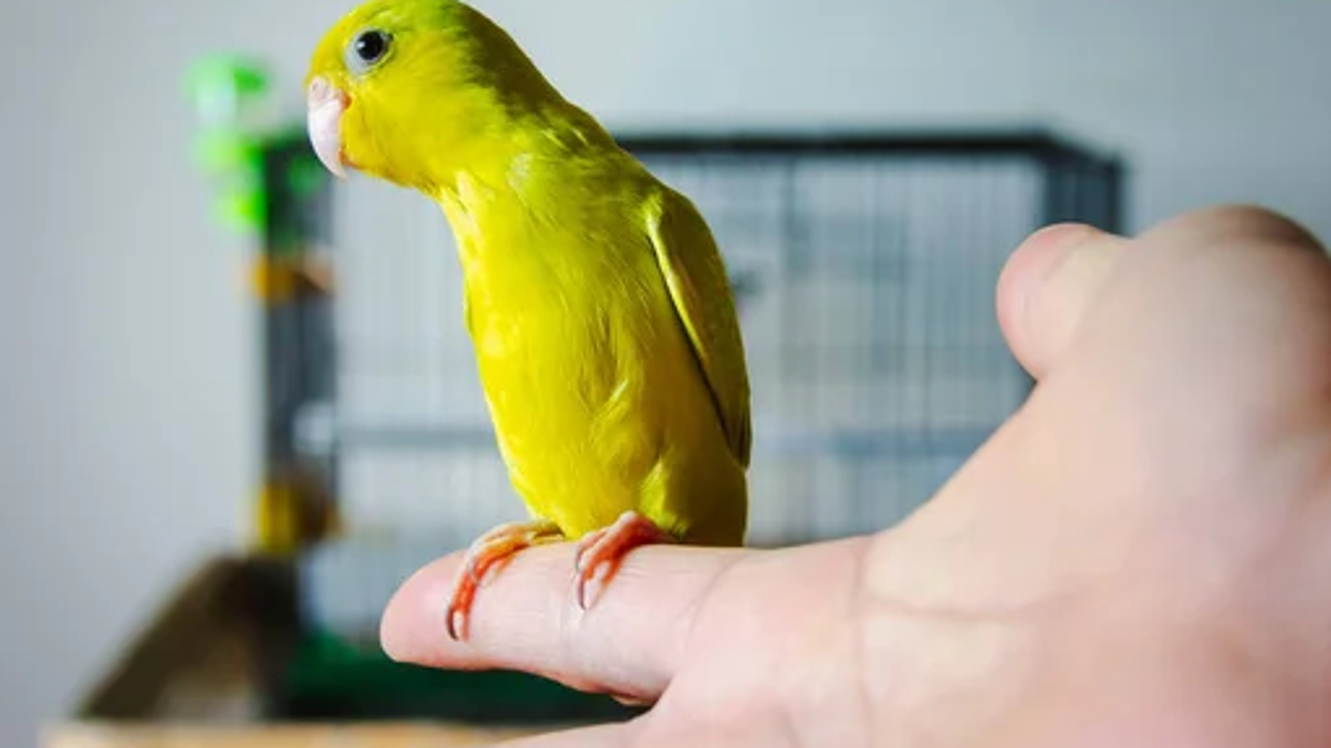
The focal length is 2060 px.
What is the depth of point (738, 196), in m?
0.97
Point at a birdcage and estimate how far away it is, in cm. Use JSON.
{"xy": [803, 306], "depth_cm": 100.7}
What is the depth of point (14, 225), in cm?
114.3
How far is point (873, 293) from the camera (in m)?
1.02
